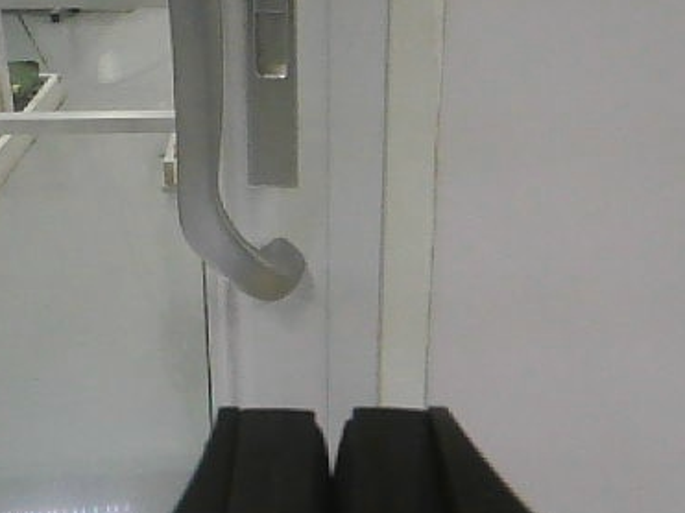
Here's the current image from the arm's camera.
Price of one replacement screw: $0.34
Question: Which is at a greater distance from the camera, point <554, 222> or point <266, 28>?
Answer: Point <554, 222>.

Question: Could you estimate how far point <484, 397> is from the camera?
Answer: Approximately 564 mm.

Question: For the log: distance between the handle @ <191, 96> and point <336, 298>?
Answer: Approximately 150 mm.

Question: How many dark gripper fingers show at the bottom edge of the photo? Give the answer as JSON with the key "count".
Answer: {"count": 2}

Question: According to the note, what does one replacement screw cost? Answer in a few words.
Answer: $0.34 per screw

Question: Depth reading at the handle @ <191, 96>?
Answer: Approximately 422 mm.

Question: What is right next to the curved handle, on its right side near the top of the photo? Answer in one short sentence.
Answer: A flat metal plate with a recessed slot is next to the curved handle.

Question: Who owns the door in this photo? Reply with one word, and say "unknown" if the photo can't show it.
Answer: Unknown

